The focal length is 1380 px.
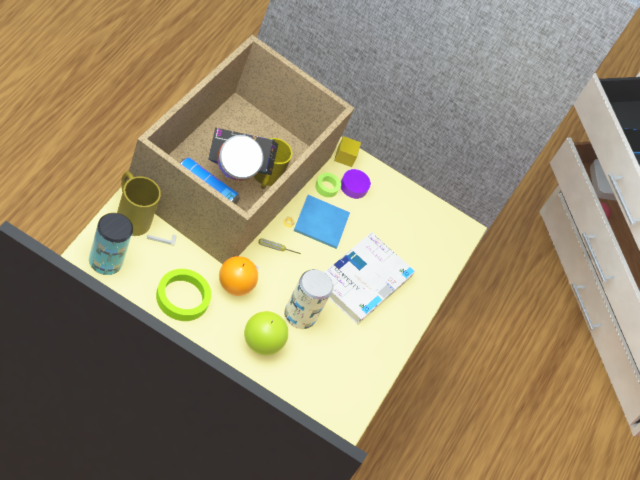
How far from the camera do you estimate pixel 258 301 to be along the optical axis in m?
2.672

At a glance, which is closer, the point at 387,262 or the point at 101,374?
the point at 101,374

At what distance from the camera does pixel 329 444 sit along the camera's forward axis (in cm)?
214.1

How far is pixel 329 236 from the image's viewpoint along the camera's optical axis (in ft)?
9.167

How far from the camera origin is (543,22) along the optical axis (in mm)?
2733

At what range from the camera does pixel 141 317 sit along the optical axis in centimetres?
216.5

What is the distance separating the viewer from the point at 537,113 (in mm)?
2900

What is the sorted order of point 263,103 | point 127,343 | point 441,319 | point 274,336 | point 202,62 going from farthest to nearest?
point 202,62, point 441,319, point 263,103, point 274,336, point 127,343

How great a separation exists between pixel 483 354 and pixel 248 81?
3.531 ft

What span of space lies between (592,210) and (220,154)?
118.5 centimetres

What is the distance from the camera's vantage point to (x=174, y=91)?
3.751m

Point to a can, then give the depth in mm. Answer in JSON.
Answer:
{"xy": [110, 243], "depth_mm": 2517}

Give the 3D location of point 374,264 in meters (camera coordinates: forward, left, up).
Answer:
(2.769, -0.109, -0.049)

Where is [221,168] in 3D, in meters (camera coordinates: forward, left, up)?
(2.648, 0.189, 0.137)

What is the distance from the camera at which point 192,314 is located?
8.488 ft

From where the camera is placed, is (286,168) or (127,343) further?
(286,168)

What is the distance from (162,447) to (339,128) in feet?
2.496

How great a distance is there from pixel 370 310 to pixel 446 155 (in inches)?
21.88
